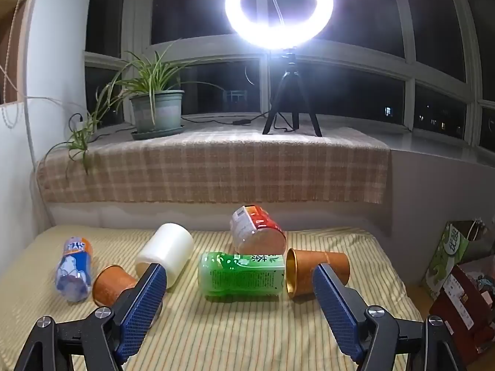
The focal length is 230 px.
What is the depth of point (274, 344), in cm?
23.4
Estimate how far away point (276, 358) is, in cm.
21.5
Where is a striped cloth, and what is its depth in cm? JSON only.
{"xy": [259, 368], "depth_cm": 20.4}
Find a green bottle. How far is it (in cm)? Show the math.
Position in the image: (259, 275)
Edge pixels: (198, 274), (284, 274)
Apparent span = 284 − 198 = 86 px
Real span ≈ 11.2 cm
Distance from the camera = focal length × real span / apparent span = 230 × 11.2 / 86 = 30.0 cm
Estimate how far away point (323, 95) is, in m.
1.03
